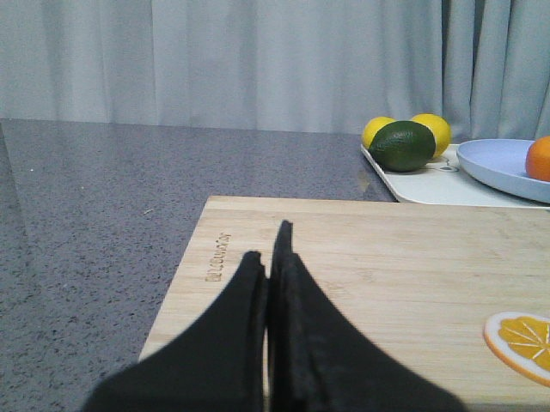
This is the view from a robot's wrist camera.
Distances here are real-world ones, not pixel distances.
Can you estimate how far pixel <537, 215> is from pixel <182, 309>? Use a full sentence. The distance separating pixel <182, 309> and pixel <537, 215> is roughly 0.340 m.
Camera distance of pixel <25, 93>? Use a full sentence. Seen from the camera, pixel <25, 93> lies at a depth of 0.757 m.
Tell me the distance from the viewpoint to pixel <9, 127>. Use a full sentence. In this image, the depth of pixel <9, 127> is roughly 0.721 m.
Estimate how far from the lens pixel <137, 91> is. Use a full sentence. The camera is separated from pixel <137, 91> by 0.755 m.
Along the viewing direction, how far away is pixel <133, 311>? Use a full sentence. Pixel <133, 311> lies at roughly 0.265 m from the camera.
Of the two, pixel <257, 85> and pixel <537, 215>, which is closest to the camera? Use a full sentence. Comparing how far pixel <257, 85> and pixel <537, 215> are from the camera, the nearer is pixel <537, 215>.
